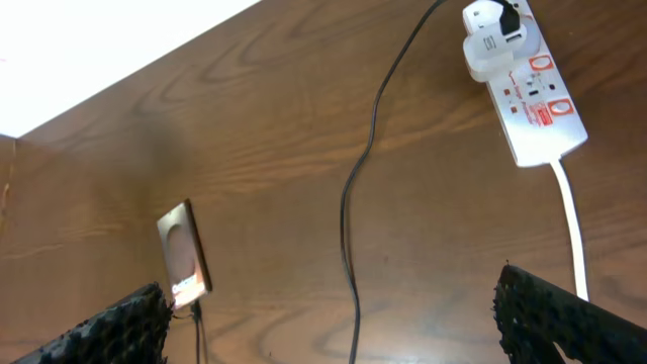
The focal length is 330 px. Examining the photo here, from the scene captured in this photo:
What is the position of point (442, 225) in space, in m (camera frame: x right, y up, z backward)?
(0.140, -0.052, -0.376)

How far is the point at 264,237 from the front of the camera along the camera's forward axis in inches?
18.86

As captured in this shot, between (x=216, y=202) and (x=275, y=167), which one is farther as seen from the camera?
(x=216, y=202)

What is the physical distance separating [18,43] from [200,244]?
53.2 centimetres

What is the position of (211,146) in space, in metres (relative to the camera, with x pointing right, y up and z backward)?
(-0.188, 0.059, -0.567)

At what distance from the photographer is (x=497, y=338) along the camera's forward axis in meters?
0.329

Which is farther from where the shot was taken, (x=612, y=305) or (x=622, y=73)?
(x=622, y=73)

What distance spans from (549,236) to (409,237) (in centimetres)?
13.9

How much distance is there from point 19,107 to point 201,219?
0.646m

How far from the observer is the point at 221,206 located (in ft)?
1.733

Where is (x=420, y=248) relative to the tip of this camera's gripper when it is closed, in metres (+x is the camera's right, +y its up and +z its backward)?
(0.116, -0.044, -0.287)

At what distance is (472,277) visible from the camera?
1.151 ft

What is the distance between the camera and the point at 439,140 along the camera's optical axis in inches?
15.66

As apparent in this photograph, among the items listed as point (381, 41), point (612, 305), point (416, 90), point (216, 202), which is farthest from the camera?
point (216, 202)

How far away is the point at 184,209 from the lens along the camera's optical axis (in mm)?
550

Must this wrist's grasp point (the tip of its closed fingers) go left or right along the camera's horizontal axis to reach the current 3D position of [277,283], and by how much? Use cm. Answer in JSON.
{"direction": "left", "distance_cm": 5.9}

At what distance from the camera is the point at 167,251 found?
559 mm

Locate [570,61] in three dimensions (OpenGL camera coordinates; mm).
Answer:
(272, 130, -353)

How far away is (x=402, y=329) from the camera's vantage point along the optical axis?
371 mm

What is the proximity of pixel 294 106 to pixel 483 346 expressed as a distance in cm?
39.1

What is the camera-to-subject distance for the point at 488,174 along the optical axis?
0.365m

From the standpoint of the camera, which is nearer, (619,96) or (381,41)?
(619,96)

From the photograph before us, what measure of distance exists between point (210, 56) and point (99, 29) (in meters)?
0.211

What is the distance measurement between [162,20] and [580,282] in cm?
73.2

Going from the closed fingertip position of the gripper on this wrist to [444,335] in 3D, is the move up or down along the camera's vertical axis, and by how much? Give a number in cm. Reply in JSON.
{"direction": "down", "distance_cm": 13.2}

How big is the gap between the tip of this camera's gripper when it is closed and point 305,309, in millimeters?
359

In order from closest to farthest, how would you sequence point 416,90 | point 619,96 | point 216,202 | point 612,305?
point 612,305, point 619,96, point 416,90, point 216,202
